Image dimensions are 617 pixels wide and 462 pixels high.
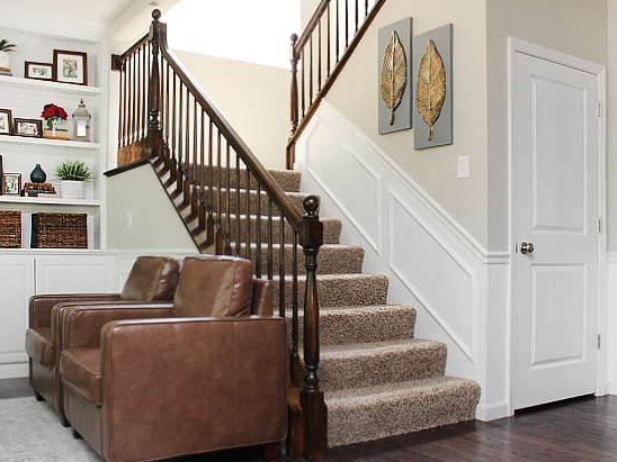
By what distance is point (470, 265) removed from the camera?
353cm

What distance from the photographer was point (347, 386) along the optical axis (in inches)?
129

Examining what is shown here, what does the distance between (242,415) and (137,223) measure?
243 cm

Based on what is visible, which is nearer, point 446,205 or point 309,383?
point 309,383

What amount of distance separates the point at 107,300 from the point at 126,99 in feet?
6.55

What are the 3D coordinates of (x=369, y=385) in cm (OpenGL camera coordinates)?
(30, -76, -335)

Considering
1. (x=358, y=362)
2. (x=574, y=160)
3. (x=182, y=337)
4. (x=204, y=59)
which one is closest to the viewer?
(x=182, y=337)

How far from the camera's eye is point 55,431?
10.6ft

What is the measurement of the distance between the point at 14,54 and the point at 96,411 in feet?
11.9

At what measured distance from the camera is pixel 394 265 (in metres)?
4.05

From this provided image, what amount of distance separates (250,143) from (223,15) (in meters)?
1.20

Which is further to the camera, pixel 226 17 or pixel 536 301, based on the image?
pixel 226 17

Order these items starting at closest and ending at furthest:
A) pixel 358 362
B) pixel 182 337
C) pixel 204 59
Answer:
pixel 182 337
pixel 358 362
pixel 204 59

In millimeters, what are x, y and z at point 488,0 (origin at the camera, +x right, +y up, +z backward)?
(932, 1198, -3494)

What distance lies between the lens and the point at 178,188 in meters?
4.21

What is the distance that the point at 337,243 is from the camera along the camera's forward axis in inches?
177

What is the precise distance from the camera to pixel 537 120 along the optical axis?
3.76 meters

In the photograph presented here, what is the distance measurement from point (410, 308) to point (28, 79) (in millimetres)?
3380

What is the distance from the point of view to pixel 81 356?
2.88 metres

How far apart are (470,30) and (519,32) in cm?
30

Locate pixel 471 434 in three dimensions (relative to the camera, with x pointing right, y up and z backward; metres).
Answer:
(0.76, -0.96, -3.17)

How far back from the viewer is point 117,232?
5163 mm

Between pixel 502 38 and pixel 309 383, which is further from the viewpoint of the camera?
pixel 502 38
